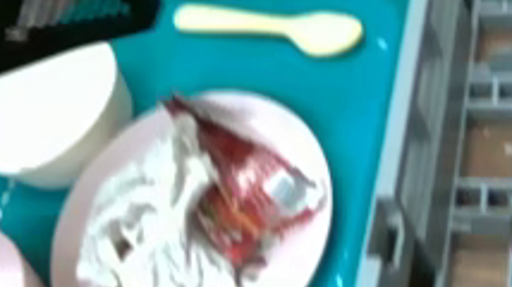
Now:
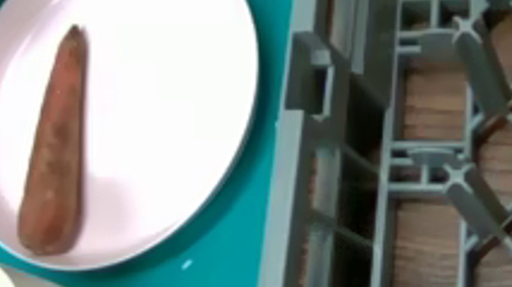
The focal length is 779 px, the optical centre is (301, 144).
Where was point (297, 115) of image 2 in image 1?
[376, 260]
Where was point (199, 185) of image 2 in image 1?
out of view
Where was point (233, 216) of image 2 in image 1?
out of view
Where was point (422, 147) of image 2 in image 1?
out of view
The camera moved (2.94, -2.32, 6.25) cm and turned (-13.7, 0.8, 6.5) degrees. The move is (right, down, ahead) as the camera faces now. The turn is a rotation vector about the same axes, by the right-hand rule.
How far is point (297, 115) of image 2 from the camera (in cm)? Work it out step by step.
Same point in image 1: (376, 260)
Lens distortion: small
Corrected for the turn = (376, 260) rotated by (13.7, -0.8, -6.5) degrees = (367, 64)
Shift in x = 367 - 297 = 70 px
Pixels from centre = 367 - 301 = 66 px
Depth = (focal length · move right - pixels from centre · move ahead) / shift = (779 · 2.94 - 66 · 6.25) / 70 = (2290.26 - 412.5) / 70 = 1877.76 / 70 = 26.8 cm
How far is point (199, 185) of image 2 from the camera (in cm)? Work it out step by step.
Same point in image 1: out of view, so can't triangulate
Depth by eye ≈ 38.3 cm
